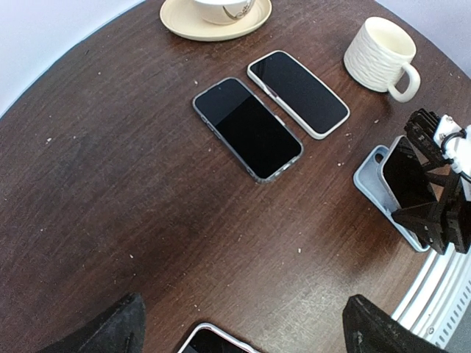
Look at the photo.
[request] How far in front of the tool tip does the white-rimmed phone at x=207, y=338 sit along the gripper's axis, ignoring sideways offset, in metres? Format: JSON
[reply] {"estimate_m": 0.078}
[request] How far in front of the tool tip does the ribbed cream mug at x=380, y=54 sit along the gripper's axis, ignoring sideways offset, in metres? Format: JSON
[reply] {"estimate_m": 0.267}
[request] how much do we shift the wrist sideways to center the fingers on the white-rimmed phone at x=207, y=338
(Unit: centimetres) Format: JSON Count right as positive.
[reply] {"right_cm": -4.0}
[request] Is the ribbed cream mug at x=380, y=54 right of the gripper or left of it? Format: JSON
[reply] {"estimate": "right"}
